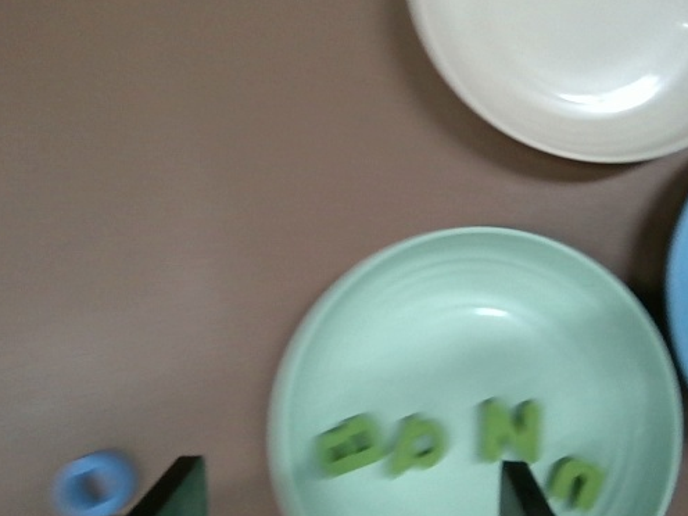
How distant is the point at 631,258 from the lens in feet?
0.920

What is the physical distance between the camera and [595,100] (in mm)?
286

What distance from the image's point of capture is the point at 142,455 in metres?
0.278

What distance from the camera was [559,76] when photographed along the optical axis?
28.8 centimetres

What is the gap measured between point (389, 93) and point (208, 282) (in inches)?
5.41

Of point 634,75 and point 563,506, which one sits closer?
point 563,506

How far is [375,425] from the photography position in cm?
26.9

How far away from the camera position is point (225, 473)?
0.907 ft

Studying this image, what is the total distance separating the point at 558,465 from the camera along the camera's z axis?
10.54 inches

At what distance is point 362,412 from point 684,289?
0.184 m

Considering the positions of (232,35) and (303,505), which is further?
(232,35)

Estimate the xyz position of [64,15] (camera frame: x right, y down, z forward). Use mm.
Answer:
(-144, -125, 297)

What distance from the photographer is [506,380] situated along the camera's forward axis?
0.894ft

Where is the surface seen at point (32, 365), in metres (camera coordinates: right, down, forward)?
(-0.158, 0.055, 0.283)

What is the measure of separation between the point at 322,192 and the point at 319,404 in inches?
4.30

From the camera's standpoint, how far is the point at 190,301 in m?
0.284

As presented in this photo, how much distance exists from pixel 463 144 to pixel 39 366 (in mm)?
248

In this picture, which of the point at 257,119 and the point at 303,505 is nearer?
the point at 303,505

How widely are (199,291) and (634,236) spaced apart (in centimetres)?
23.5

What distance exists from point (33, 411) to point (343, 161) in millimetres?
204

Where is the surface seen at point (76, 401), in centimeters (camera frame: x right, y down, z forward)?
(-13.6, 7.4, 28.1)
